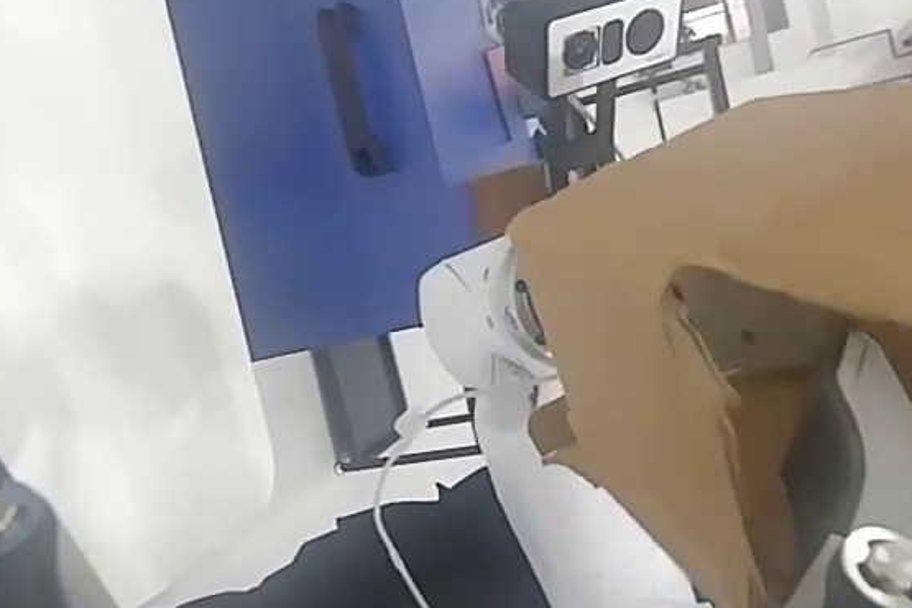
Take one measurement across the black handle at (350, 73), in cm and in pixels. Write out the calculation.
True size: about 14.1 cm
Opposite edges: (334, 6), (375, 177)
Apparent size = sqrt((375 - 334)^2 + (177 - 6)^2) = 176 px
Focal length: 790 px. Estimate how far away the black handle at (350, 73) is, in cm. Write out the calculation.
Depth = focal length * true size / apparent size = 790 * 14.1 / 176 = 63.3 cm
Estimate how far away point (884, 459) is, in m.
0.104
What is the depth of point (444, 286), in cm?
44.1
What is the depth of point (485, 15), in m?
1.016
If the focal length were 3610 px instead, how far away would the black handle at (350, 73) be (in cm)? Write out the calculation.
Depth = focal length * true size / apparent size = 3610 * 14.1 / 176 = 289.2 cm
